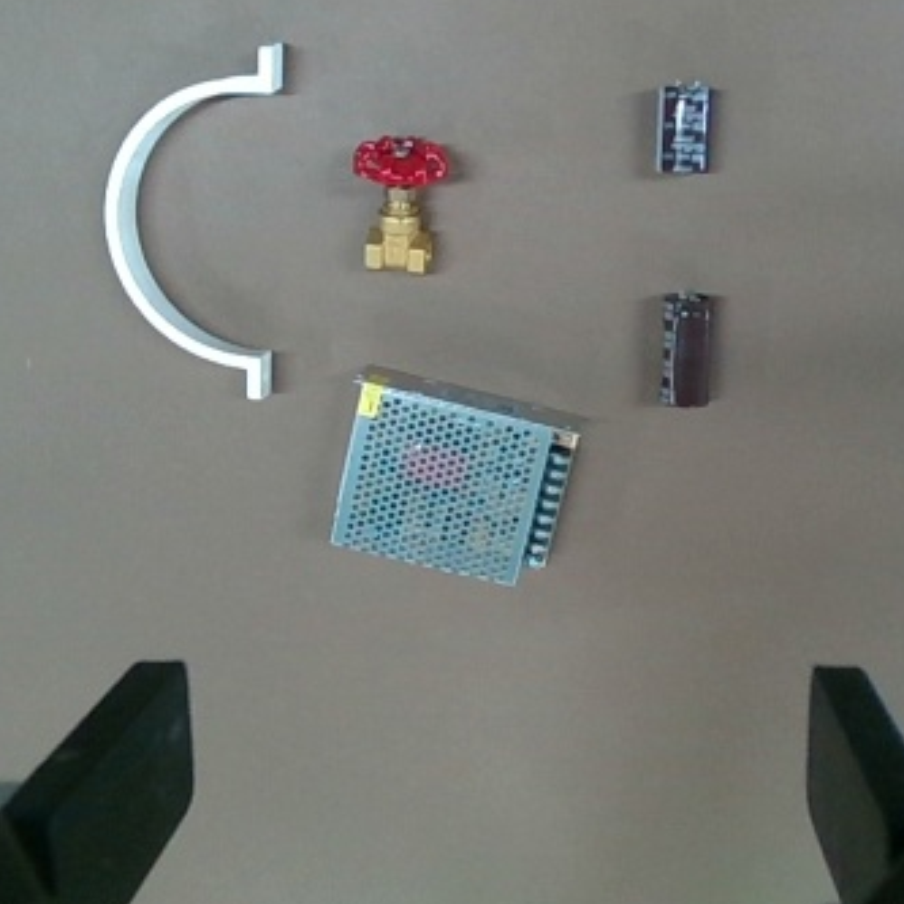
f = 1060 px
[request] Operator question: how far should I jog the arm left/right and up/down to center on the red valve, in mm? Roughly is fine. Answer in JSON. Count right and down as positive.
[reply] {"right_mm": -77, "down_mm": -113}
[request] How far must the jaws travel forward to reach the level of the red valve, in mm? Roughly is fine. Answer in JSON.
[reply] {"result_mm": 406}
